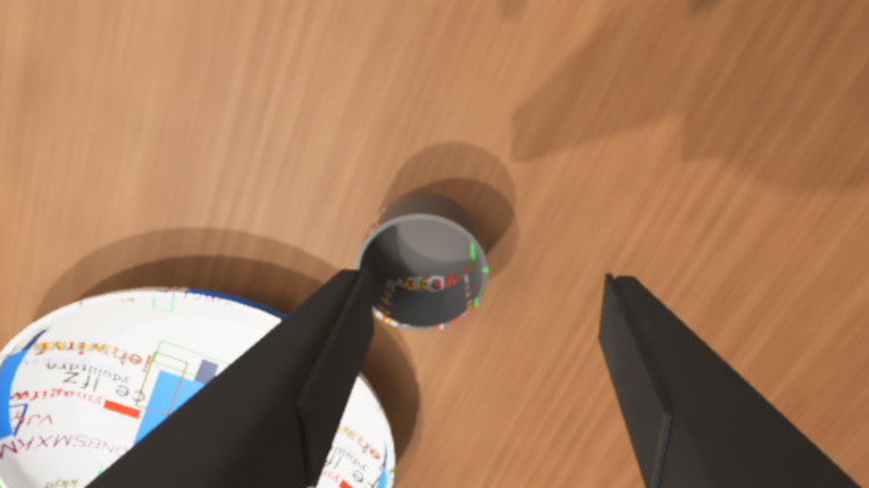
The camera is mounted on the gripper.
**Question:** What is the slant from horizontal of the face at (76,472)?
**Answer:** 28°

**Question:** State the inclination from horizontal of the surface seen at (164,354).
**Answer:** 0°

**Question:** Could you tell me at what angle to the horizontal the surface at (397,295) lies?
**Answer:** 84°

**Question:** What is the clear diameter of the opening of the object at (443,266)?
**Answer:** 3.9 cm

